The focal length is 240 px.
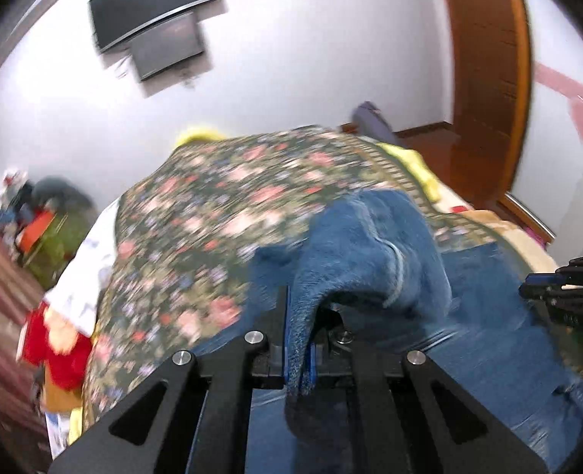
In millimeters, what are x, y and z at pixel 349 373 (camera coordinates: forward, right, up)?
(64, 18, -43)

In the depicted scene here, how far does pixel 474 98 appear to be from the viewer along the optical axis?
1.210 metres

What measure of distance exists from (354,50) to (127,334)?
5.766 ft

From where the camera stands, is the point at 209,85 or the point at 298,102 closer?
the point at 209,85

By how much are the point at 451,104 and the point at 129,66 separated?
8.132 feet

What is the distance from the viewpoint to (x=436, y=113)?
1.626m

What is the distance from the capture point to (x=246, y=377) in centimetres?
6.1

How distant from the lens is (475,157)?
131.5 cm

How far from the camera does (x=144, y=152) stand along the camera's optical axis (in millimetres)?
1160

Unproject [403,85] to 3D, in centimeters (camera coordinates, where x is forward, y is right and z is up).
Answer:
(138.6, 86.2, 117.0)

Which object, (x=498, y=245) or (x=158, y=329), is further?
(x=158, y=329)

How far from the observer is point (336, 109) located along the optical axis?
139.8 centimetres

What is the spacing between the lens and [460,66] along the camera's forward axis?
45.49 inches

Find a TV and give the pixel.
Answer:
(159, 32)

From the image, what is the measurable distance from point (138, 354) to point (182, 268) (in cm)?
17.4

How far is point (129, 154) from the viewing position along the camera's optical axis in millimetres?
1122

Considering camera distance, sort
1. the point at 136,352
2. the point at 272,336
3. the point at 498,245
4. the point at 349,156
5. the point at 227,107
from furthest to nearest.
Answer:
the point at 227,107 → the point at 349,156 → the point at 136,352 → the point at 498,245 → the point at 272,336

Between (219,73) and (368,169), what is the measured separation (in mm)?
1123
